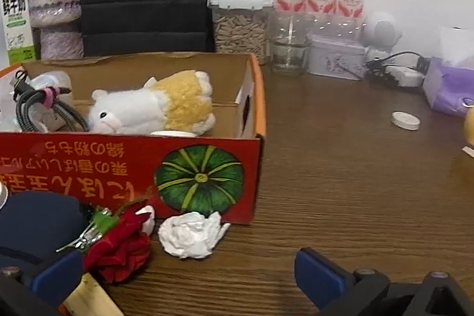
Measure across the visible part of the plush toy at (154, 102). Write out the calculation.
Actual span: about 11.0 cm
Edge pixels: (95, 102), (211, 102)
Apparent span = 211 - 95 = 116 px
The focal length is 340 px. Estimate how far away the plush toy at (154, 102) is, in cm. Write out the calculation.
Distance = focal length * actual span / apparent span = 340 * 11.0 / 116 = 32.2 cm
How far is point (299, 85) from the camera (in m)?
0.516
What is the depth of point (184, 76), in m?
0.308
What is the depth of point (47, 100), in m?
0.327
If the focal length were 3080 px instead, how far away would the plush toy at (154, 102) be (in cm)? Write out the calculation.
Distance = focal length * actual span / apparent span = 3080 * 11.0 / 116 = 292.1 cm
